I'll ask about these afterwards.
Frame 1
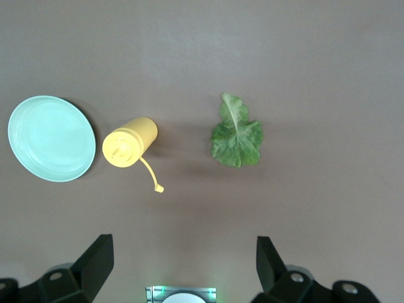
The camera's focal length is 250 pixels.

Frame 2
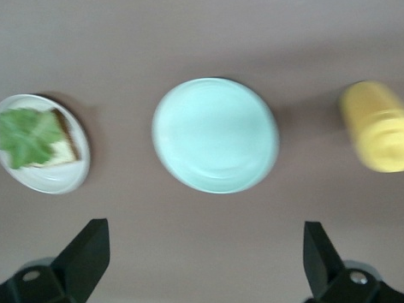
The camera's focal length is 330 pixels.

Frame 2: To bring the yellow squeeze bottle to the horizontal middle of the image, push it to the left.
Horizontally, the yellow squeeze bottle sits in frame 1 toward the left.
